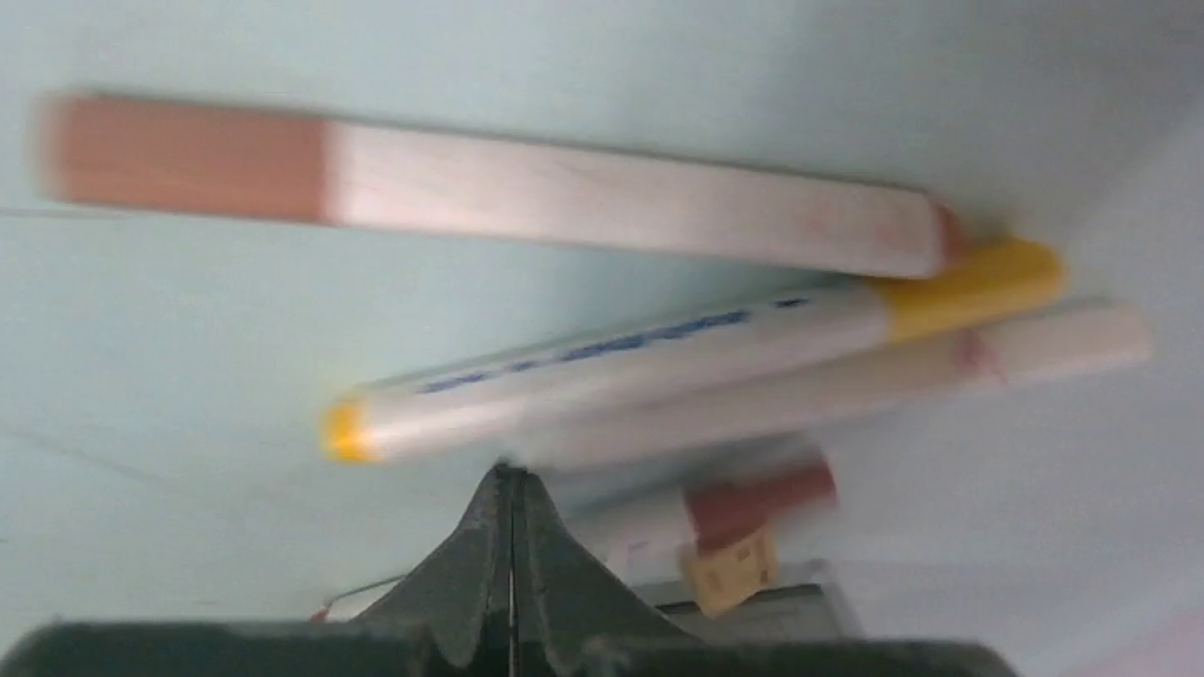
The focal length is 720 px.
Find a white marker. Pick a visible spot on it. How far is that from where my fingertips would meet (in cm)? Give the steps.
Where the fingertips would meet: pixel (511, 483), depth ≈ 14.9 cm
White marker: pixel (1091, 338), depth ≈ 13.3 cm
Forward = object depth - fingertip depth = 13.3 - 14.9 = -1.6 cm
Right of the fingertips ≈ 10.8 cm
Down from the fingertips ≈ -2.9 cm
Distance = sqrt(forward^2 + right^2 + down^2) = sqrt((-1.6)^2 + 10.8^2 + (-2.9)^2) = 11.3 cm
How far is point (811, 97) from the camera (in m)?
0.096
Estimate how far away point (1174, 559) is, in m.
0.262
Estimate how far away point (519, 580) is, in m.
0.090
